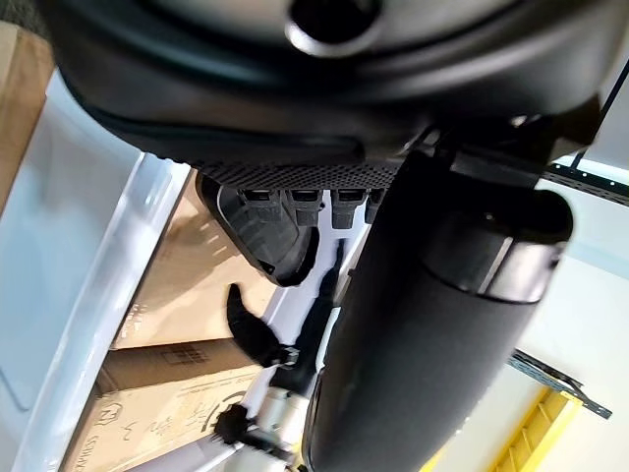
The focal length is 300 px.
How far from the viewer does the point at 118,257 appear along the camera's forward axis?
0.702 ft

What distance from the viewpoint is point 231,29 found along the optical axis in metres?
0.040

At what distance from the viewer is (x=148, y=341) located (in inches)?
13.72

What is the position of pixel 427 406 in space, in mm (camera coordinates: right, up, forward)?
(20, -33, 62)

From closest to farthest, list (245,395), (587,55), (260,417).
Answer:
1. (587,55)
2. (260,417)
3. (245,395)

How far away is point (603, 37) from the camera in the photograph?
0.123 feet

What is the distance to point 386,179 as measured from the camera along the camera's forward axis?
91 mm

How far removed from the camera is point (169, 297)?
342 millimetres

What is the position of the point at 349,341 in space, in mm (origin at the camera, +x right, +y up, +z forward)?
(4, -21, 66)

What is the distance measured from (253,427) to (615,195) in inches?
32.00

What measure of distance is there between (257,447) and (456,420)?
0.290 meters

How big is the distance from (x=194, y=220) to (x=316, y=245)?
240 millimetres

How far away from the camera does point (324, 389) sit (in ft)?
0.243

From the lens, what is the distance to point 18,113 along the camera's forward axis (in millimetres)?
368

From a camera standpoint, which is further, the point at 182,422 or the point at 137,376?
the point at 182,422

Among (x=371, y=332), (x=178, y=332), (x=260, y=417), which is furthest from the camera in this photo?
(x=178, y=332)

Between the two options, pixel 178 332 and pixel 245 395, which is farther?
pixel 245 395

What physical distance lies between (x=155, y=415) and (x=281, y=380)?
0.188 m

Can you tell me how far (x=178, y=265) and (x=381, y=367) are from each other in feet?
1.076

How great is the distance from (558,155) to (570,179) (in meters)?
0.816

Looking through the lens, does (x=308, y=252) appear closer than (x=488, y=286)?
No

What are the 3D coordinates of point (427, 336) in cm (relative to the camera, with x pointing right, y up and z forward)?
(1.8, -1.6, 5.6)

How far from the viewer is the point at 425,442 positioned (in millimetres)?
67
